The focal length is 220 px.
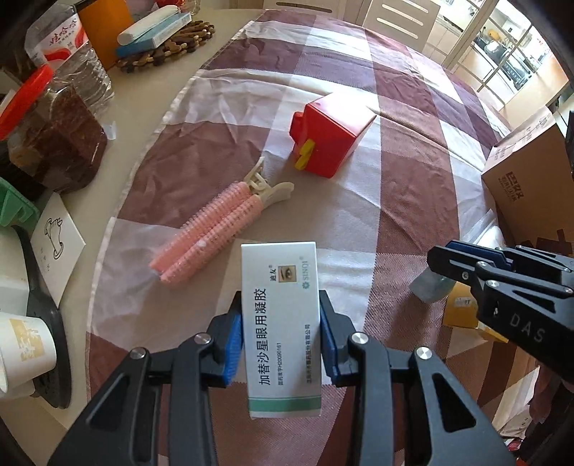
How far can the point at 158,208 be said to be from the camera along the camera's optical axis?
15.0cm

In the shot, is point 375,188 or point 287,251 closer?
point 287,251

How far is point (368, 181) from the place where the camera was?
174 millimetres

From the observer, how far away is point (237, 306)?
0.329ft

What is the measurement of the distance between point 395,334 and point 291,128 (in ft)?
0.58

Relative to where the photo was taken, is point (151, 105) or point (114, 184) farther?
point (151, 105)

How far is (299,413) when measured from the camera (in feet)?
0.27

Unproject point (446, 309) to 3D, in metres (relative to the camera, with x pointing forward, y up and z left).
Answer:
(0.152, -0.063, -0.150)

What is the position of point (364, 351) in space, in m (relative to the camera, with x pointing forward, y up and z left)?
(0.069, -0.040, -0.030)

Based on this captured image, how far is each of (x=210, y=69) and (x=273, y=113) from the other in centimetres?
11.8

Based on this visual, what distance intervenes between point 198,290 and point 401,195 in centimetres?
18.3

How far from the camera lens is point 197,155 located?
0.16 meters

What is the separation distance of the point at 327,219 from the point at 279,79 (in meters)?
0.17

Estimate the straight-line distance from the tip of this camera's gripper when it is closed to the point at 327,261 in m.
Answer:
0.04

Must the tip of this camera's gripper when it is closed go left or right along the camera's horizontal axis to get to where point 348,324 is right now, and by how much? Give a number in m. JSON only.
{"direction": "right", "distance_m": 0.029}

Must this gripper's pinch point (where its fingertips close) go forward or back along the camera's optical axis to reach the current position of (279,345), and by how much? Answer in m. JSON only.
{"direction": "back", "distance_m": 0.040}

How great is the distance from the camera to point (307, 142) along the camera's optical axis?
0.13 metres

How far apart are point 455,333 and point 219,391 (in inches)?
8.44

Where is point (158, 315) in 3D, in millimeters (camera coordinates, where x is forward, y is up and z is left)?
(133, -53, 87)

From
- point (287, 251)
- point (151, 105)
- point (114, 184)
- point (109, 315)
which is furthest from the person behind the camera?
point (151, 105)

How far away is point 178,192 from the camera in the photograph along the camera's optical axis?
0.507 feet

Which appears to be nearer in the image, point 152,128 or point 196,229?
point 196,229

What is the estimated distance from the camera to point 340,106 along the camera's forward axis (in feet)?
0.43

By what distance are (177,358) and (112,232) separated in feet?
0.45

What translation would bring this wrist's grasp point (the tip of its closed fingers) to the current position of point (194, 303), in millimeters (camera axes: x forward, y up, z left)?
(7, -8, 59)

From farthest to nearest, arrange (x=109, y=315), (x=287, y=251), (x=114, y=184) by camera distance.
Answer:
1. (x=114, y=184)
2. (x=109, y=315)
3. (x=287, y=251)

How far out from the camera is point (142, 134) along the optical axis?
0.545 feet
